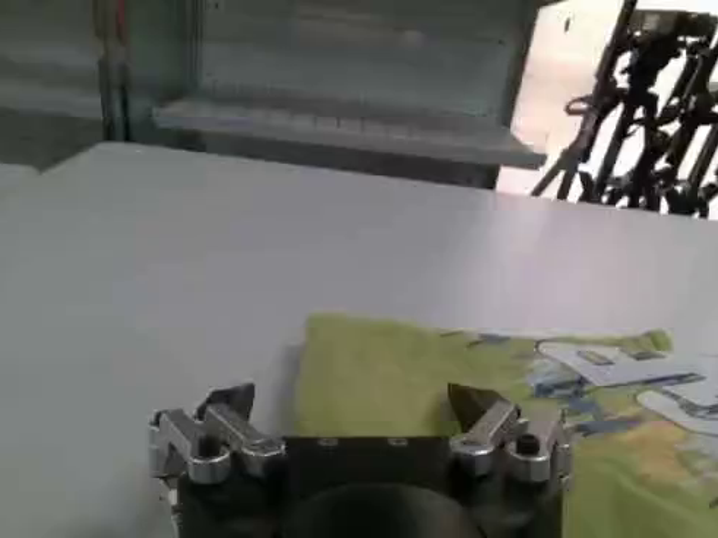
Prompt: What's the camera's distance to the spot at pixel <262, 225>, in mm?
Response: Maybe 434 mm.

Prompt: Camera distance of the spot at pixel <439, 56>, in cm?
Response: Roughly 136.1 cm.

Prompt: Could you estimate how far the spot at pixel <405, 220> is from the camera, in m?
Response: Maybe 0.495 m.

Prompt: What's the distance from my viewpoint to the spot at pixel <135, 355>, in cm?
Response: 25.6 cm.

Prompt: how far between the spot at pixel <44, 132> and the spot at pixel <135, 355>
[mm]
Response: Close to 1426 mm.

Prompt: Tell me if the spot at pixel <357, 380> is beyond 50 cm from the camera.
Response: no

